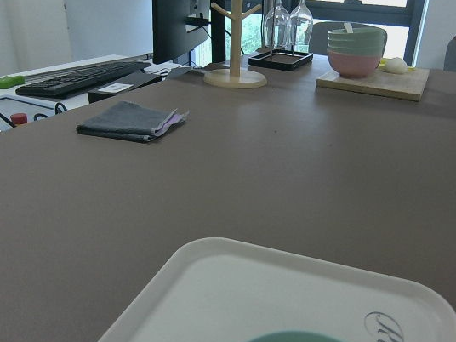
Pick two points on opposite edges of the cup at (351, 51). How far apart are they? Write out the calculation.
Actual size ≈ 12.8 cm
Edge pixels: (327, 51), (383, 51)
Size in the image = 383 − 327 = 56 px
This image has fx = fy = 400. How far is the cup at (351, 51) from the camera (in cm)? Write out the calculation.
Distance = focal length × actual size ÷ size in the image = 400 × 12.8 ÷ 56 = 91.4 cm
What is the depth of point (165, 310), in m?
0.278
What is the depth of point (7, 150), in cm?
50.6
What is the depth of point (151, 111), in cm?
65.5
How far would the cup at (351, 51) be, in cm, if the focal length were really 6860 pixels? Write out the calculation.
Distance = focal length × actual size ÷ size in the image = 6860 × 12.8 ÷ 56 = 1568.0 cm
